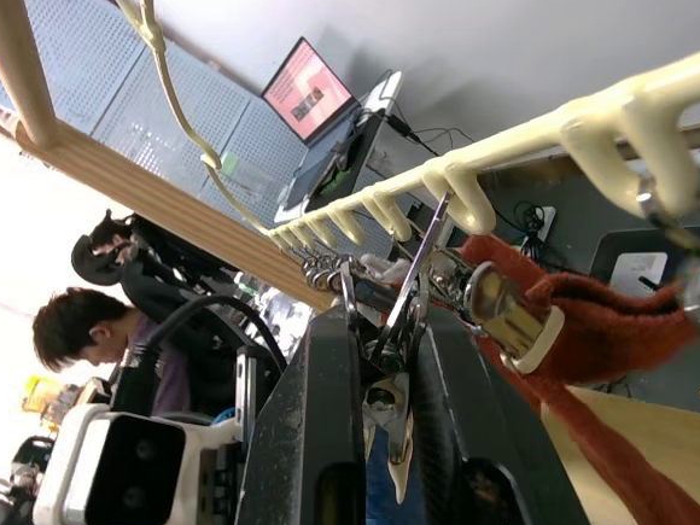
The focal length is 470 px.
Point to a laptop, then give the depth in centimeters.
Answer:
(309,85), 129.8 centimeters

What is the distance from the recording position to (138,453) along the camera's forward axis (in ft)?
0.570

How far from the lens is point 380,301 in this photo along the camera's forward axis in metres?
0.106

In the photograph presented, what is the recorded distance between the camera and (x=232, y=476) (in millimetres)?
196

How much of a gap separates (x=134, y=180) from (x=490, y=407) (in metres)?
0.468

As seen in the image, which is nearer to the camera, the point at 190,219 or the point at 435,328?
the point at 435,328

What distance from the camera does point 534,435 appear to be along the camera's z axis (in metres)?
0.065

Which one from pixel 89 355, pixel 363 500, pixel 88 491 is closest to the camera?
pixel 363 500

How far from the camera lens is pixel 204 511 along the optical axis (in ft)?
0.628

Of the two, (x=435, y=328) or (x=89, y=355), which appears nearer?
(x=435, y=328)

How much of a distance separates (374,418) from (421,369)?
0.98 inches

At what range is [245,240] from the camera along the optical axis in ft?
1.668

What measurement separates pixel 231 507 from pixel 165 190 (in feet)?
1.164

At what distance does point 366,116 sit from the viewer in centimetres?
115.5

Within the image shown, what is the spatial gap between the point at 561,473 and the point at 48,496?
0.182 m

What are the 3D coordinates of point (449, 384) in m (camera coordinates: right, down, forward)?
(0.015, 0.018, 0.071)

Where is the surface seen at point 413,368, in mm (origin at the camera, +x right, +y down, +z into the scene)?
(11, 19, 85)

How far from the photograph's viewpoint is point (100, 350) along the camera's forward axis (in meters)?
1.090
